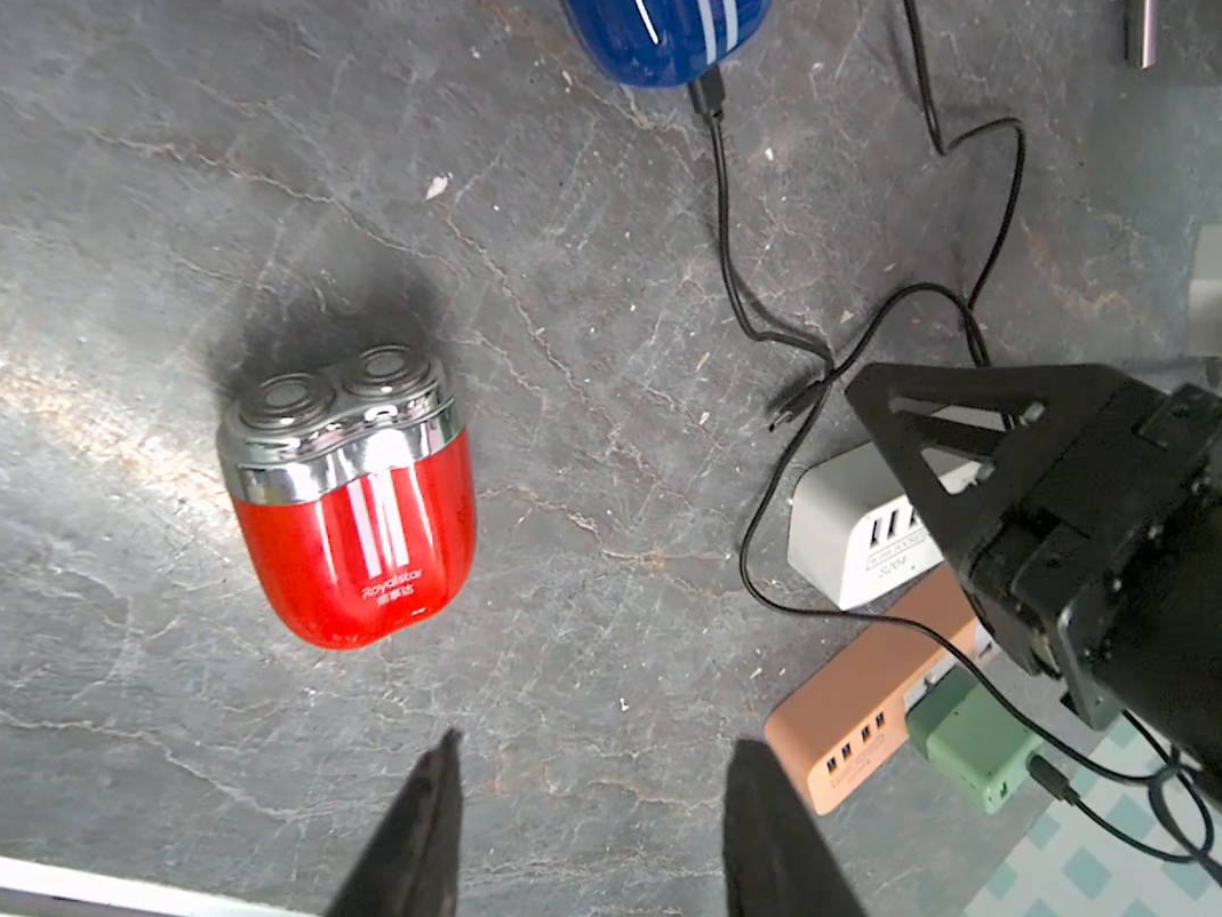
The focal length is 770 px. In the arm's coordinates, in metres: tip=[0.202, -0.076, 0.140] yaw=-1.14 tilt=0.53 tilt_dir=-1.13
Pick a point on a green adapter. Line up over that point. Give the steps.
Green adapter: pixel (974, 740)
Where the gripper would land: (362, 427)
Gap right in the picture ≈ 0.249 m
Gap up in the picture ≈ -0.219 m
Picture right, in the arm's axes = (cos(yaw), sin(yaw)) = (cos(-1.14), sin(-1.14)) = (0.418, -0.909)
Picture up, in the arm's axes = (-sin(yaw), cos(yaw)) = (0.909, 0.418)
Move = gap right × picture right + gap up × picture up = 0.249 × (0.418, -0.909) + (-0.219) × (0.909, 0.418) = (-0.095, -0.318) m
Goal = tip + move = (0.202, -0.076) + (-0.095, -0.318) = (0.107, -0.394) m
Distance to move = √((-0.095)² + (-0.318)²) = 0.332 m
Lined up already (within 0.02 m)? 0.332 ≥ 0.02, so no
